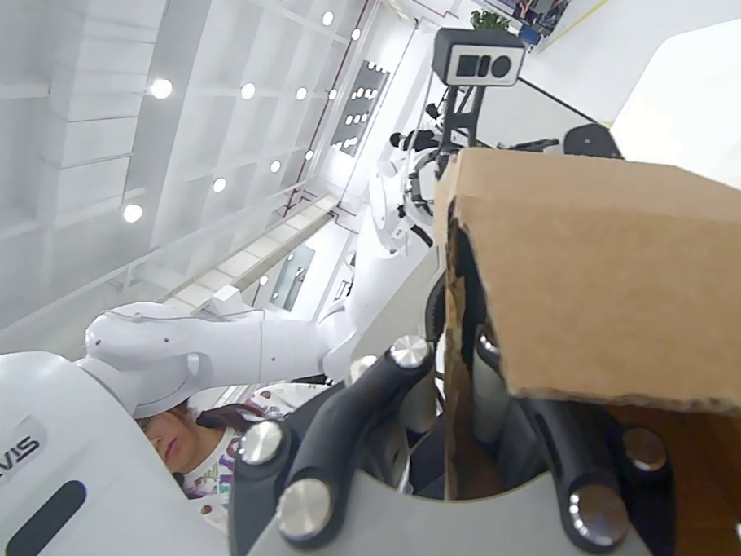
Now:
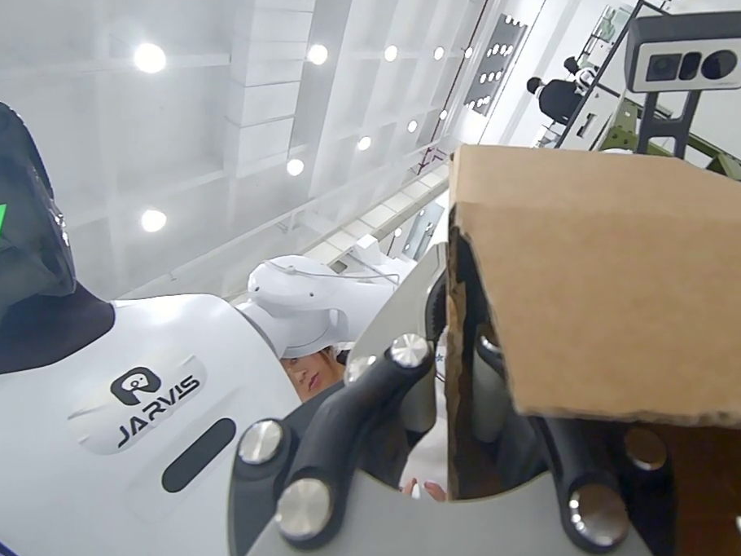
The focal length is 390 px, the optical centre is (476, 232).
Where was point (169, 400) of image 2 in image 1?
[6, 465]
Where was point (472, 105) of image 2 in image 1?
[339, 146]
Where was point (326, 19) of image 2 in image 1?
[171, 52]
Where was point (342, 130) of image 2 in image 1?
[191, 171]
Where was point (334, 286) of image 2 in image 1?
[193, 329]
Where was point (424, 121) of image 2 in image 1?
[288, 161]
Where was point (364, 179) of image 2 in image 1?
[219, 226]
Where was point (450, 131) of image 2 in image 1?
[317, 172]
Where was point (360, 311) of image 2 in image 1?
[228, 353]
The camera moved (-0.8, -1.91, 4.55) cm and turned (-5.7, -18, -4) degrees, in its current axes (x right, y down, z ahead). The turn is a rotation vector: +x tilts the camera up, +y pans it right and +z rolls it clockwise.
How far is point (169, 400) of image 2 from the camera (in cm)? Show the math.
Same point in image 1: (6, 465)
Lens distortion: too large to triangulate
Depth ≈ 30.3 cm
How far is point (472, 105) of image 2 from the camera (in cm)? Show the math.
Same point in image 1: (339, 146)
Lens distortion: small
Without the rotation = (339, 146) rotated by (5.7, 18, 4) degrees = (472, 105)
Disparity in x = 472 - 472 = 0 px, too small to triangulate
Depth ≈ 632.3 cm
